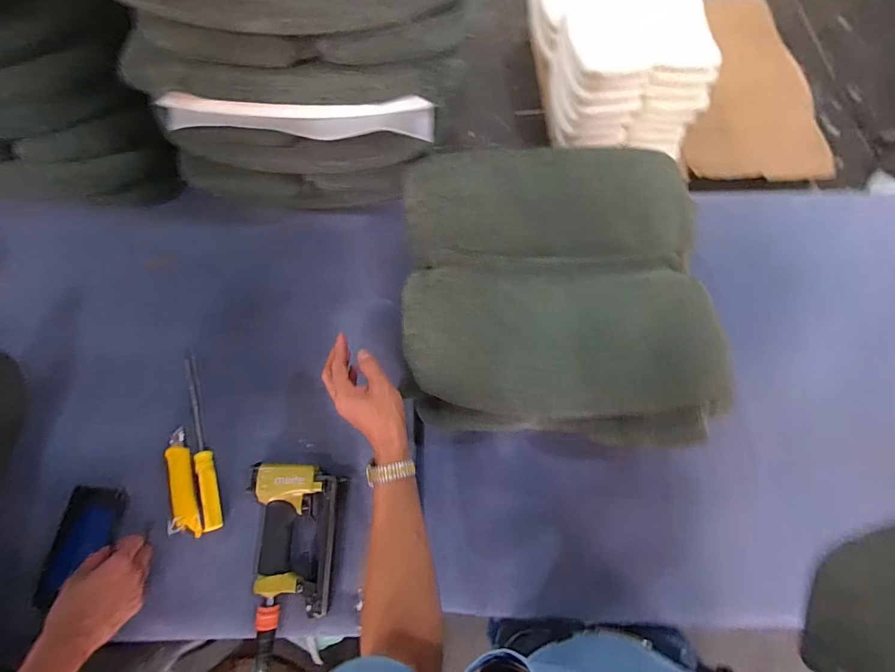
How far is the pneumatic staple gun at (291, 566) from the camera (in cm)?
58.9
